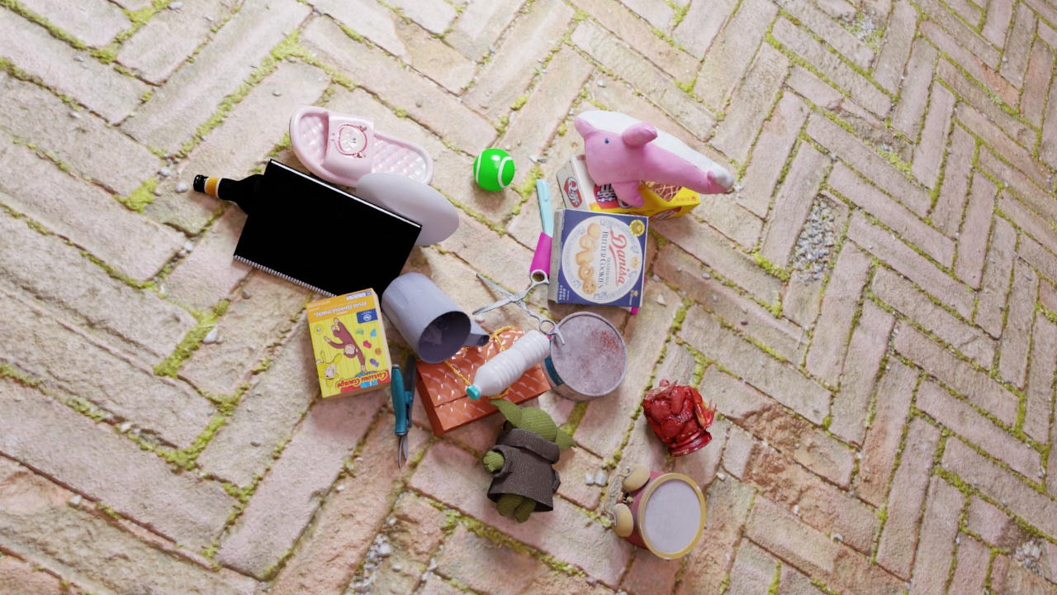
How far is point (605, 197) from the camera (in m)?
1.24
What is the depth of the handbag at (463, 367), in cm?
106.5
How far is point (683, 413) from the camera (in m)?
1.10
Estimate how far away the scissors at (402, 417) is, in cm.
98.5
